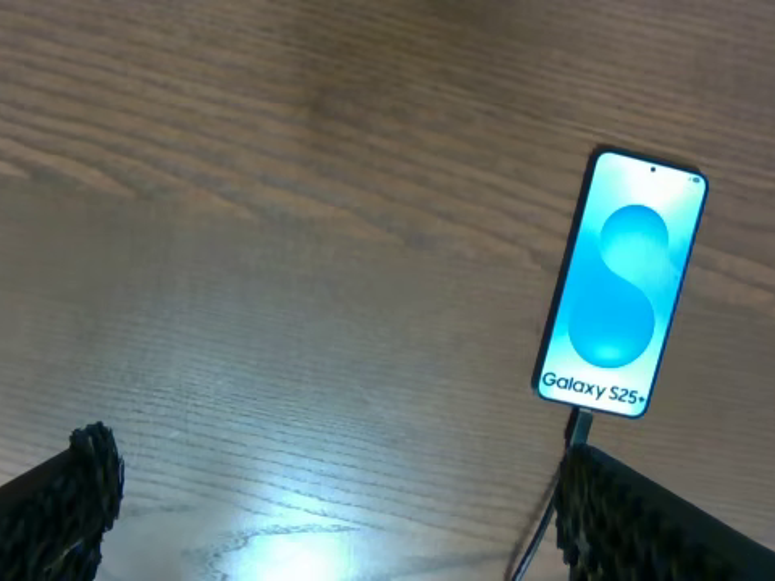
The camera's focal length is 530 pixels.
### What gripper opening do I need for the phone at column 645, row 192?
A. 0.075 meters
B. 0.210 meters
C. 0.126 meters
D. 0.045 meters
A.

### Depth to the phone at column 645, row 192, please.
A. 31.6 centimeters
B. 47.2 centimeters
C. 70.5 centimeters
A.

